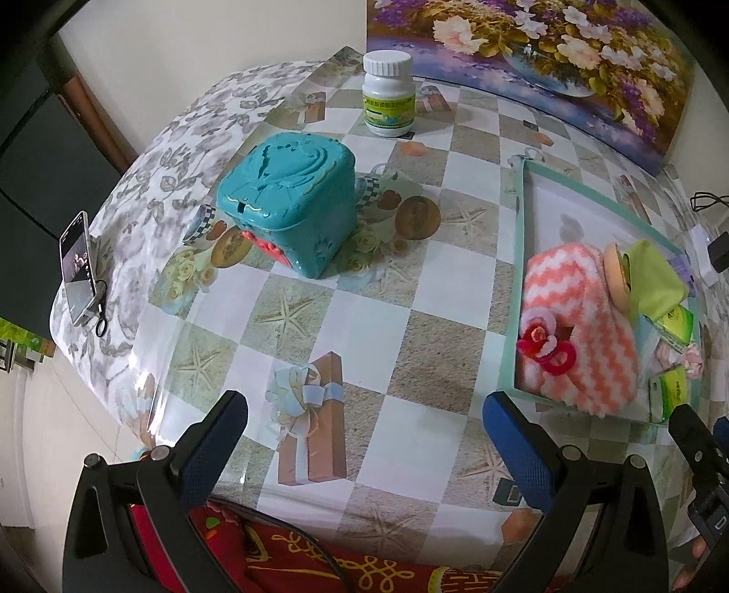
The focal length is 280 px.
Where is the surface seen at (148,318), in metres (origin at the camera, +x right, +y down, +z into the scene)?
(-0.214, 0.005, 0.218)

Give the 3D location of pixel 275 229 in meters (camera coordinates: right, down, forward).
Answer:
(-0.051, -0.048, 0.150)

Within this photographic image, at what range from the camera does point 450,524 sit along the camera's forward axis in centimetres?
14.9

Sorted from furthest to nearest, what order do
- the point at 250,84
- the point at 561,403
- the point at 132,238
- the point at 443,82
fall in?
1. the point at 250,84
2. the point at 443,82
3. the point at 132,238
4. the point at 561,403

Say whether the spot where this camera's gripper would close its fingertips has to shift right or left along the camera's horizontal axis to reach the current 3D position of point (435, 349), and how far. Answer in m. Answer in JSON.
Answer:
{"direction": "right", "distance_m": 0.053}

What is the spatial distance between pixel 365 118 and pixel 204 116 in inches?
13.36

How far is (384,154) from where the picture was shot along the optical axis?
271 millimetres

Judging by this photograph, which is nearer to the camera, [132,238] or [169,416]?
[169,416]

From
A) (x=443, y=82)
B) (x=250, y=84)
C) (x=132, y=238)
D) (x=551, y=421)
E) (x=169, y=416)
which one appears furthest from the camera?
(x=250, y=84)

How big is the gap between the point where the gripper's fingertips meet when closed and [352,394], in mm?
67

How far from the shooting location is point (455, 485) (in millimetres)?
161

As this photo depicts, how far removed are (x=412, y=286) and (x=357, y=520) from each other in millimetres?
182

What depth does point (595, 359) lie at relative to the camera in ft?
0.501

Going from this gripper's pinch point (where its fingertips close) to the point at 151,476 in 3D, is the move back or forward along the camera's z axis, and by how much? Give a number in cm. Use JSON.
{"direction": "back", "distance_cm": 8.1}

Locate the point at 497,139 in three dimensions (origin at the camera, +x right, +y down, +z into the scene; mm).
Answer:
(170, -220, 274)

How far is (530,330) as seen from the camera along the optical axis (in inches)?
5.75

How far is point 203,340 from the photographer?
0.213 meters

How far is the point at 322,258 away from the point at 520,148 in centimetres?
29.0

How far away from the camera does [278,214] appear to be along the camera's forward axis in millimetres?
146

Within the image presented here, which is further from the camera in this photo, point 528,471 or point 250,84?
point 250,84

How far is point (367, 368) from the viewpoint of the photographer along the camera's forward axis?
0.198 m

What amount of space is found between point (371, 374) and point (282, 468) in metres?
0.097

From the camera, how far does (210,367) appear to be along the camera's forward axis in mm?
206

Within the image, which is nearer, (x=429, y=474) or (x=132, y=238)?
(x=429, y=474)

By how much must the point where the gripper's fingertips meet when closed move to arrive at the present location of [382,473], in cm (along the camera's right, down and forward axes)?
(1.3, 7.5, 3.9)

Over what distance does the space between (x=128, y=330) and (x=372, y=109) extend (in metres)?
0.361

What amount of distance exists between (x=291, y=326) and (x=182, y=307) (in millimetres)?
114
